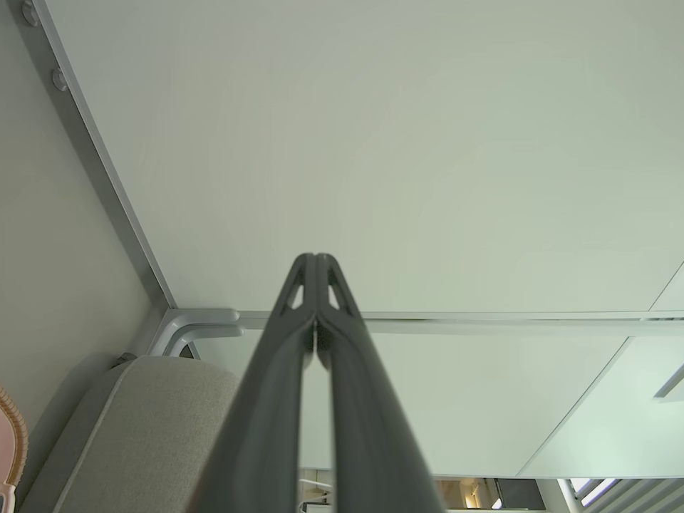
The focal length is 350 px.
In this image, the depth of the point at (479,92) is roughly 58.0 cm.
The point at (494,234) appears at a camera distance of 73.4 cm.
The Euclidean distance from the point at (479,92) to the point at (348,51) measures 21.8 cm.
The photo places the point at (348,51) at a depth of 55.1 cm.
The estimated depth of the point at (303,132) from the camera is 61.8 cm.
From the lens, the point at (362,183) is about 67.4 cm away.
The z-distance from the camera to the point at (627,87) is 57.5 cm.
